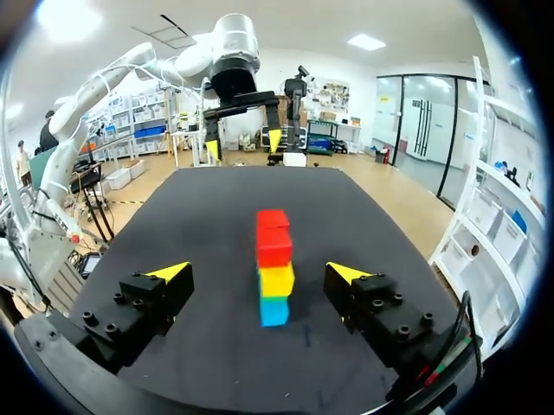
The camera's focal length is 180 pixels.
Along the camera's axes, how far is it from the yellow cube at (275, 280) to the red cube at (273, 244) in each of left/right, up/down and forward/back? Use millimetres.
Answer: 2 to the left, then 38 up, then 3 back
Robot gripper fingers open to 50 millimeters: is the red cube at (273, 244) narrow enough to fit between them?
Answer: yes
